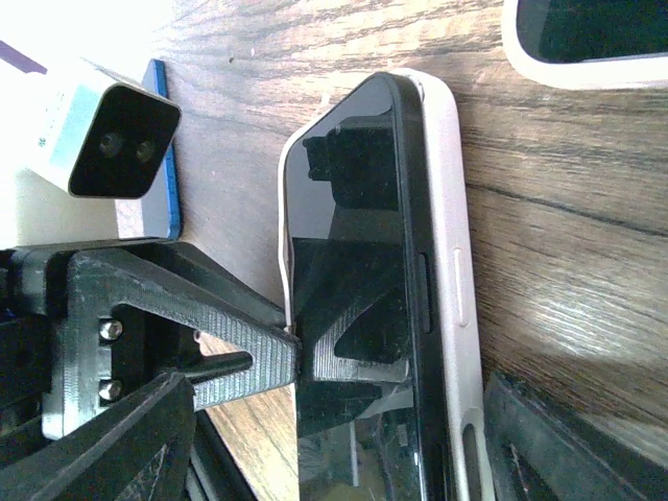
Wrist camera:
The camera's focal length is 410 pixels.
Q1. With respect to the picture, does the black phone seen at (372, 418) head down or up to reach the side button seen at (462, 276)?
A1. up

Q2. Is the robot hand farther left than the side button? Yes or no?
A2. yes

